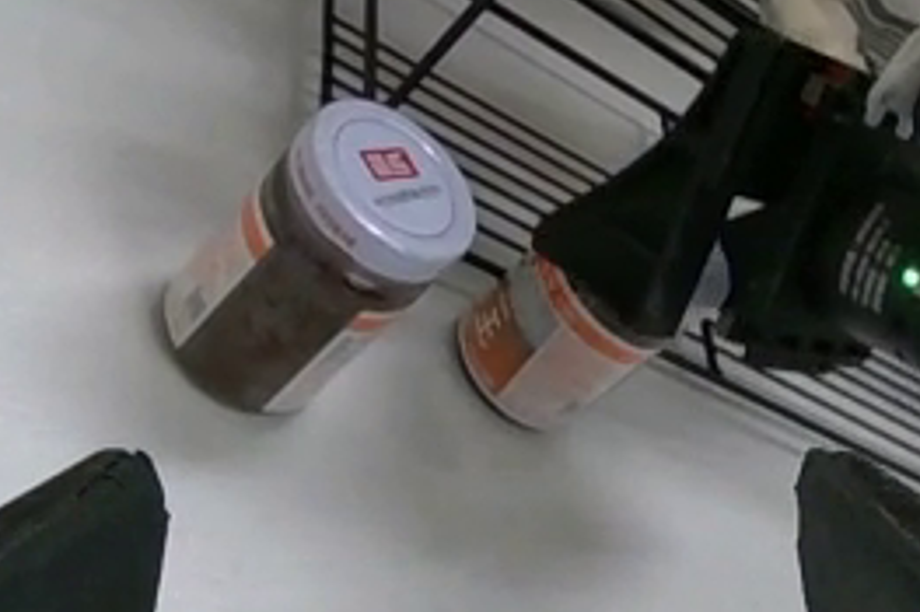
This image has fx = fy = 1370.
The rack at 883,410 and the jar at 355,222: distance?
43.7 cm
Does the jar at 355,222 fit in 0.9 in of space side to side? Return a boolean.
False
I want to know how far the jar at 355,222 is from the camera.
38.9 cm
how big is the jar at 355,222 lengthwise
10.8 cm
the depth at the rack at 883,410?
74.5 cm
